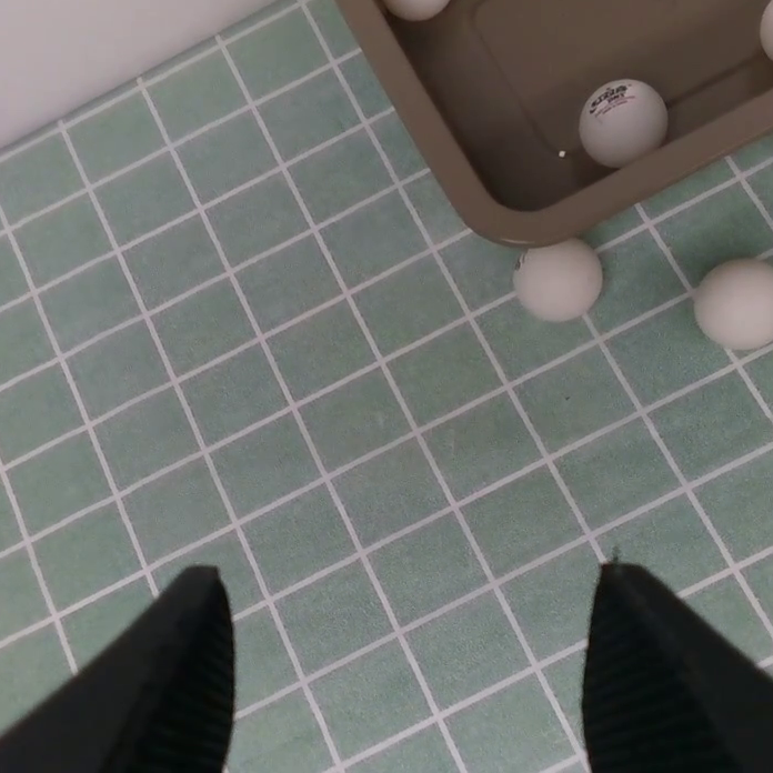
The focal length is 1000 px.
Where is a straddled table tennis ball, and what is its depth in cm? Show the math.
Location: (743, 291)
Edges: (743, 259), (743, 350)
Size in the image = 350 - 259 = 91 px
Physical size ~ 3.9 cm
Distance = focal length * physical size / size in the image = 1000 * 3.9 / 91 = 42.9 cm
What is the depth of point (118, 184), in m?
0.53
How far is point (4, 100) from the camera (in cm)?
52.0
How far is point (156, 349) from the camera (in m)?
0.50
